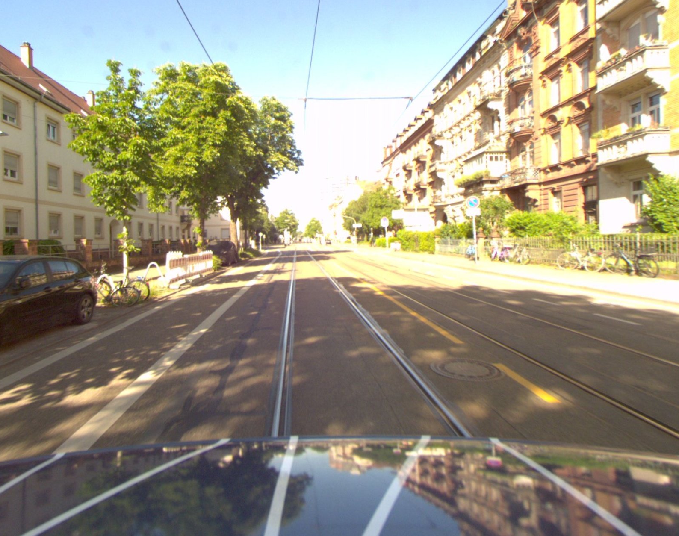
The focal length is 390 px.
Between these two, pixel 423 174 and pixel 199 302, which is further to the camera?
pixel 423 174

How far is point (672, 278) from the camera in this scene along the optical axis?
12.6 m

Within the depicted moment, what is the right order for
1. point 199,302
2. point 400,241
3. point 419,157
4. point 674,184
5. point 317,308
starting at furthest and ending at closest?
point 419,157 > point 400,241 > point 674,184 > point 199,302 > point 317,308

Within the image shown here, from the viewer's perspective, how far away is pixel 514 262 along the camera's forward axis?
20.3m

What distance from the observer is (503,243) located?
20.8 m

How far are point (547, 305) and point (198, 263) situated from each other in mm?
13715

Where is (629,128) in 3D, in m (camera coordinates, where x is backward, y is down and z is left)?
(-19.59, -6.62, -13.35)

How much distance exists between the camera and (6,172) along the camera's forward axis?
1830 centimetres

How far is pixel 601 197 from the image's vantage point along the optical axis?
23083 millimetres

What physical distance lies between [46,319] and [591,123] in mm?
27371

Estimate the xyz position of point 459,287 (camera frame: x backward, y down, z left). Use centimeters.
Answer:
(-1240, 57, -349)

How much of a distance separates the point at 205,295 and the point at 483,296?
26.8 feet

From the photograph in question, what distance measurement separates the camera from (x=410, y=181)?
58881mm

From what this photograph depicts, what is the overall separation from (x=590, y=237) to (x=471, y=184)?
18.9 m

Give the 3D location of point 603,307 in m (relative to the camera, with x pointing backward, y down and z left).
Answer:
(-9.32, 0.80, -5.64)

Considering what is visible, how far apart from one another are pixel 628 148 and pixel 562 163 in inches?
245

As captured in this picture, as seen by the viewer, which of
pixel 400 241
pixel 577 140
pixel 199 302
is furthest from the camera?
pixel 400 241

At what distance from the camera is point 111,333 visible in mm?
7375

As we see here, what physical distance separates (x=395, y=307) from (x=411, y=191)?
50.6 m

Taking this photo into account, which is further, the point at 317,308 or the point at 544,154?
the point at 544,154

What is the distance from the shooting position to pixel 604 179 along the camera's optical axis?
22734mm

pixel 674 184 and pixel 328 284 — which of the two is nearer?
pixel 328 284

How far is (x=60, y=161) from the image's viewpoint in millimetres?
22491
